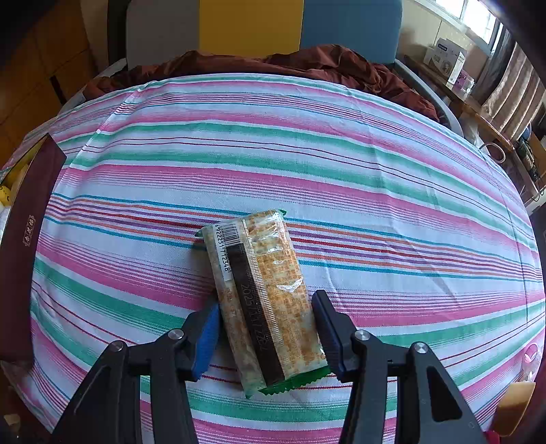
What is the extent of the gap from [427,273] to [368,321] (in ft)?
0.236

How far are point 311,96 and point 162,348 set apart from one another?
295 mm

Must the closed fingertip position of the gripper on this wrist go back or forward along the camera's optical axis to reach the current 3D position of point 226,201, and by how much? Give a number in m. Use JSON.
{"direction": "forward", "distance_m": 0.020}

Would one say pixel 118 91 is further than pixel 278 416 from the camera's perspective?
Yes

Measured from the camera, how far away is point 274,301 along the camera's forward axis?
0.338ft

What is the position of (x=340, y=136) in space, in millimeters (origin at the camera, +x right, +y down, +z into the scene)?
(75, -106, 191)

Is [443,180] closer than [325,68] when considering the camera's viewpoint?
Yes

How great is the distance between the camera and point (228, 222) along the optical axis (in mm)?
120

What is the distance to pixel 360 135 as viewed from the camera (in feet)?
0.643

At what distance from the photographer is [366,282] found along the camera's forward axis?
0.425 feet

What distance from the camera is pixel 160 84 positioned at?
24.0 cm

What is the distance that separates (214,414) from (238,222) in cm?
11.8

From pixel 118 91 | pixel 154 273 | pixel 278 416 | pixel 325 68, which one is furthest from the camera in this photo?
pixel 325 68

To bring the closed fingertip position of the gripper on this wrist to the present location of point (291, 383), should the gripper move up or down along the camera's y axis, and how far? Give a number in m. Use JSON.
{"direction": "down", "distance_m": 0.040}

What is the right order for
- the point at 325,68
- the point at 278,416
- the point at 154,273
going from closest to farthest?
1. the point at 278,416
2. the point at 154,273
3. the point at 325,68

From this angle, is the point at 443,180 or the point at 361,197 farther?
the point at 443,180

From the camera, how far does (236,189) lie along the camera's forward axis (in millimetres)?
155

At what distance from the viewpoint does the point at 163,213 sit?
0.466 ft

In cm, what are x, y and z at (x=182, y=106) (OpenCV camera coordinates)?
(-10.6, -16.1, 20.4)

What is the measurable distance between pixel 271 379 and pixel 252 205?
113mm

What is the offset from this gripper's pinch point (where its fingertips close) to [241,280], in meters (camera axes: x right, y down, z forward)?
(-0.015, -0.015, -0.023)

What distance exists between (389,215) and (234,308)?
0.463ft

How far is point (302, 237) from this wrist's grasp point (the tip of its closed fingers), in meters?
0.045

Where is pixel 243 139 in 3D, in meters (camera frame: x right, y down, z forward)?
(-0.023, -0.092, 0.179)

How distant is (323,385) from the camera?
99mm

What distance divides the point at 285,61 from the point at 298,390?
52.8 cm

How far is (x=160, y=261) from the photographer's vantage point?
0.126 meters
